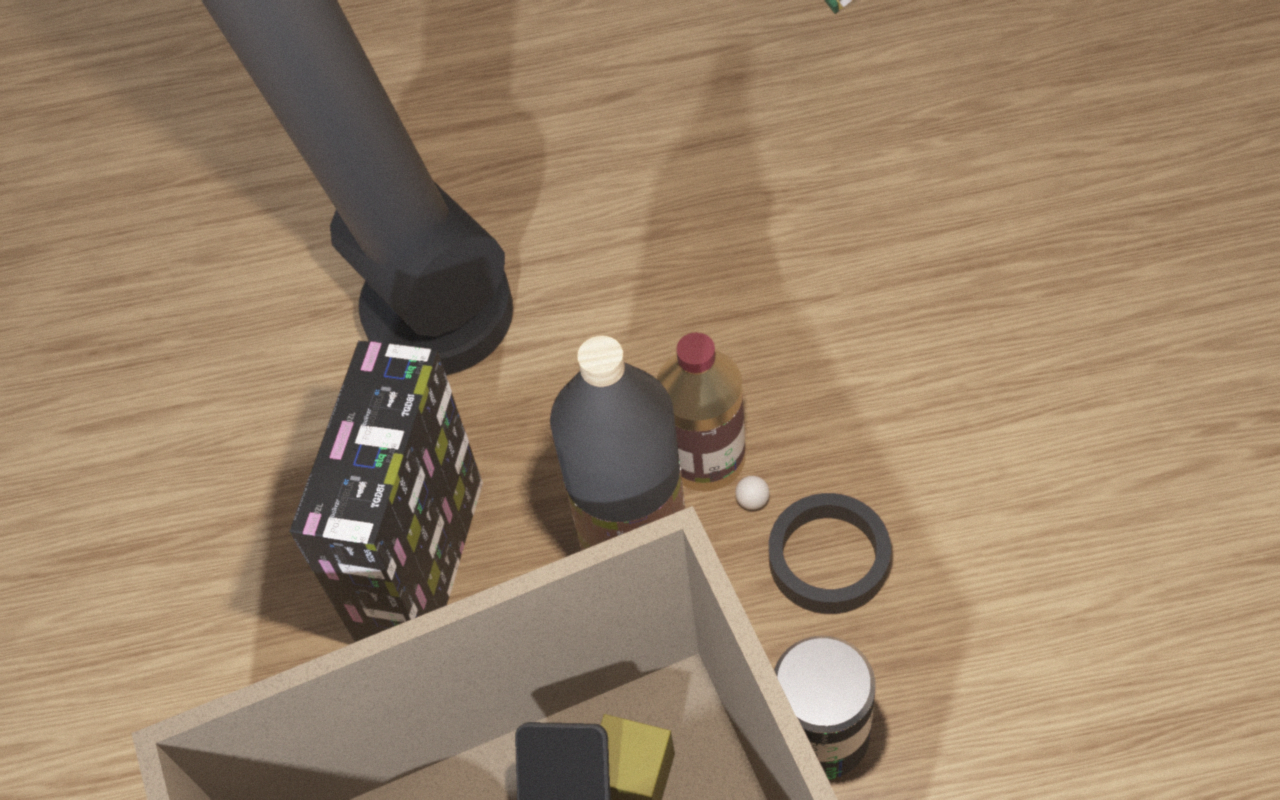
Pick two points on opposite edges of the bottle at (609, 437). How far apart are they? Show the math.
Real span ≈ 8.5 cm
Opposite edges: (556, 451), (674, 422)
Span in pixels = √((674 − 556)² + (451 − 422)²) = 122 px
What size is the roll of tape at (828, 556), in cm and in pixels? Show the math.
Real span ≈ 10.3 cm
Opposite edges: (825, 613), (833, 493)
Span in pixels = √((833 − 825)² + (613 − 493)²) = 120 px
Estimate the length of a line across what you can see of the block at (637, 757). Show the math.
Real span ≈ 4.8 cm
Opposite edges: (609, 757), (673, 757)
Span in pixels = 673 − 609 = 64 px
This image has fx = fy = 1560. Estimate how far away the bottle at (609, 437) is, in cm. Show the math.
Distance = focal length × real span / span in pixels = 1560 × 8.5 / 122 = 108.7 cm
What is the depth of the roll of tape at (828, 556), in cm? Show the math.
Distance = focal length × real span / span in pixels = 1560 × 10.3 / 120 = 133.9 cm
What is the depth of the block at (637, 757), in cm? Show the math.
Distance = focal length × real span / span in pixels = 1560 × 4.8 / 64 = 117.0 cm
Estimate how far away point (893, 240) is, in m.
1.458
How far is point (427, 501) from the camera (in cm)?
120.5
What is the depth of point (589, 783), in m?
1.122
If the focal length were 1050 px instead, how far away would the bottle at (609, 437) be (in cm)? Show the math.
Distance = focal length × real span / span in pixels = 1050 × 8.5 / 122 = 73.2 cm
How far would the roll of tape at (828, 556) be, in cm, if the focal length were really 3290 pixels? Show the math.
Distance = focal length × real span / span in pixels = 3290 × 10.3 / 120 = 282.4 cm
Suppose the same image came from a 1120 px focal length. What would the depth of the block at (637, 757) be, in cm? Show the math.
Distance = focal length × real span / span in pixels = 1120 × 4.8 / 64 = 84.0 cm
